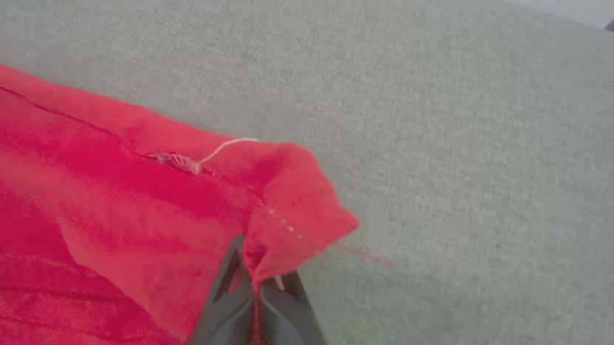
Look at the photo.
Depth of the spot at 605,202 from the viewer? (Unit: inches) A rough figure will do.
9
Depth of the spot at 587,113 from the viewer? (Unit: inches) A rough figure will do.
10
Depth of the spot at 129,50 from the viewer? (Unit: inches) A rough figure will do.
8
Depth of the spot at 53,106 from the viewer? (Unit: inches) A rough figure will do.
7
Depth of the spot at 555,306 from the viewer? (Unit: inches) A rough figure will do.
7
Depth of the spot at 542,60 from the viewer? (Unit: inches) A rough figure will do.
10
